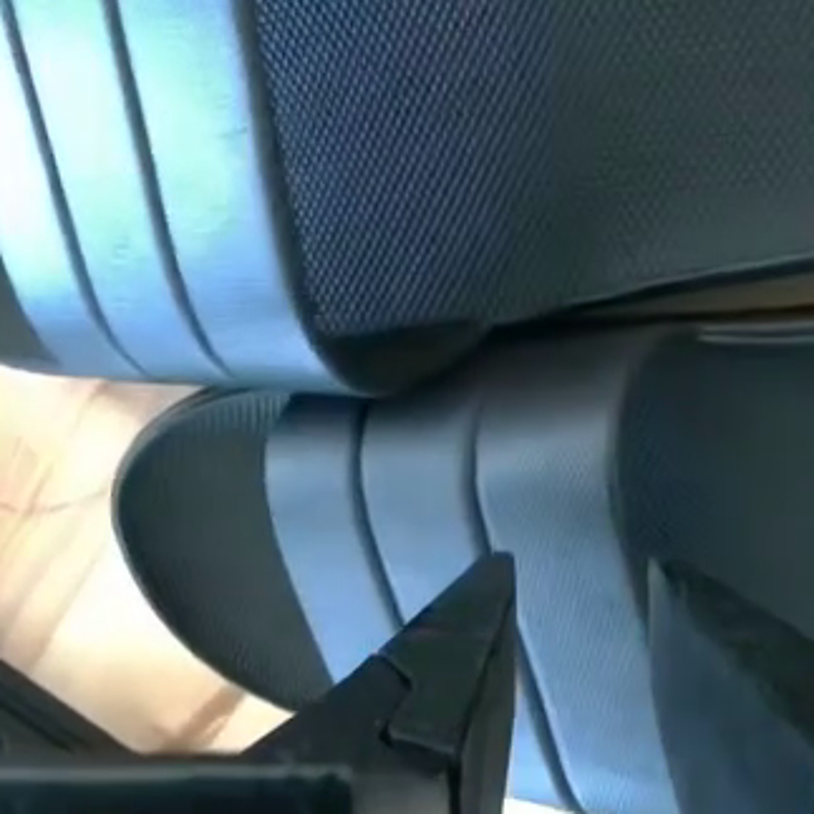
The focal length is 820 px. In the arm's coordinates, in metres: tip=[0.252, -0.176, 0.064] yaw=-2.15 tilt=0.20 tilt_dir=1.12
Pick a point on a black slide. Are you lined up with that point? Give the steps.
Black slide: at (467, 500)
Spot straight below the gripper: (609, 535)
Offset right in the image ≈ -0.024 m
Offset up in the image ≈ 0.001 m
Image right, in the arm's axes = (cos(yaw), sin(yaw)) = (cos(-2.15), sin(-2.15)) = (-0.547, -0.837)
Image up, in the arm's axes = (-sin(yaw), cos(yaw)) = (0.837, -0.547)
Move = offset right · image right + offset up · image up = -0.024 · (-0.547, -0.837) + 0.001 · (0.837, -0.547) = (0.014, 0.020) m
New position = tip + move = (0.252, -0.176) + (0.014, 0.020) = (0.266, -0.156) m
Distance to move = √(0.014² + 0.020²) = 0.024 m
Lined up (within 0.02 m)? 0.024 ≥ 0.02, so no
